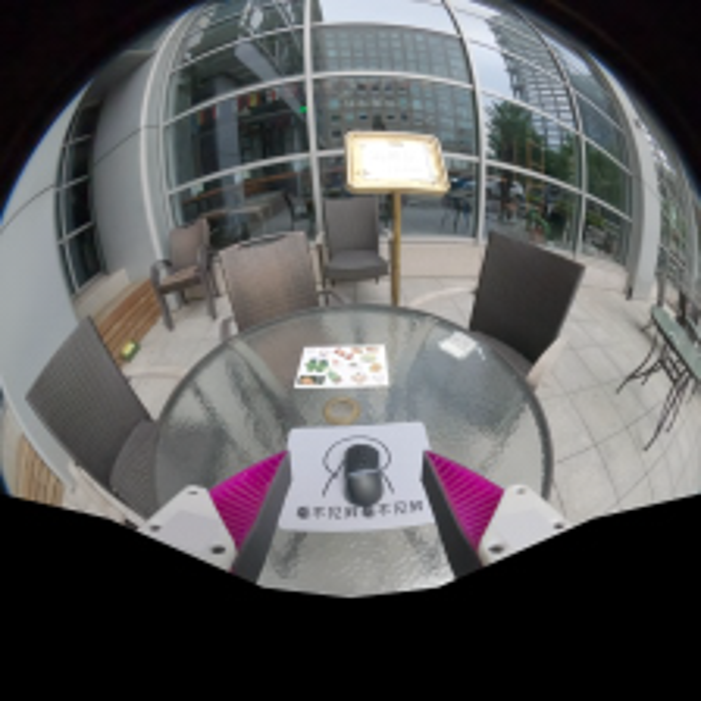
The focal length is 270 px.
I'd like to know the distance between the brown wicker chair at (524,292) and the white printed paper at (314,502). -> I'd say 119.9 cm.
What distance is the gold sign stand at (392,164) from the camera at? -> 94.5 cm.
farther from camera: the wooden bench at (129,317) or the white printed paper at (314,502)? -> The wooden bench, I'd say.
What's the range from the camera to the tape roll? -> I'd say 55.9 cm.
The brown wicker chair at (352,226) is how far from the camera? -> Roughly 241.7 cm from the viewpoint.
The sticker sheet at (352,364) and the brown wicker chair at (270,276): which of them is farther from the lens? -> The brown wicker chair.
